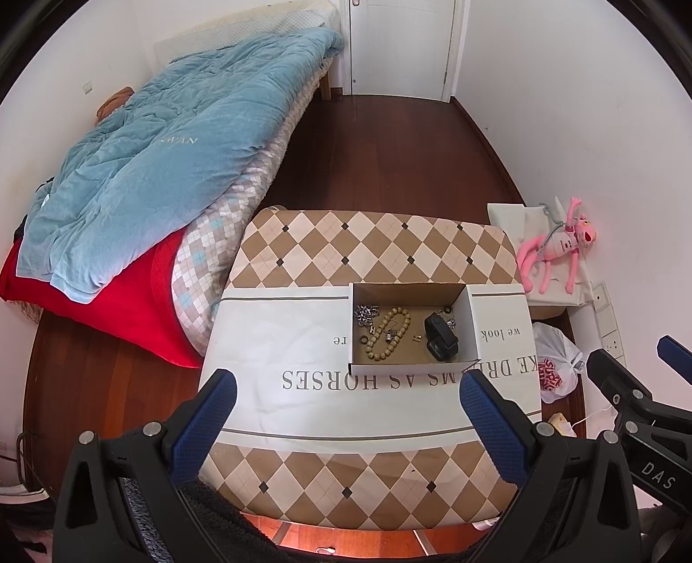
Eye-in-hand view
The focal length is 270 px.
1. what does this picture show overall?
A bedroom seen from above a table with a diamond-patterned cover, with a small box of jewellery on it, a bed to the left and a pink toy to the right.
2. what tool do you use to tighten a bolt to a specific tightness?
a torque wrench
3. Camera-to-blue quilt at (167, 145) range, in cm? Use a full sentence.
From the lens, the blue quilt at (167, 145) is about 45.0 cm away.
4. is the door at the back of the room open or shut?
shut
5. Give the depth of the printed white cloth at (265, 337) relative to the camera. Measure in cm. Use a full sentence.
From the viewpoint of this photo, the printed white cloth at (265, 337) is 42.4 cm away.
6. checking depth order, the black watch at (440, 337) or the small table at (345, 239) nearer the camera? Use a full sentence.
Of the black watch at (440, 337) and the small table at (345, 239), nearest the camera position is the black watch.
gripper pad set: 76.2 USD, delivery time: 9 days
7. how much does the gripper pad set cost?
76.2 USD
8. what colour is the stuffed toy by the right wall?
The stuffed toy is pink.
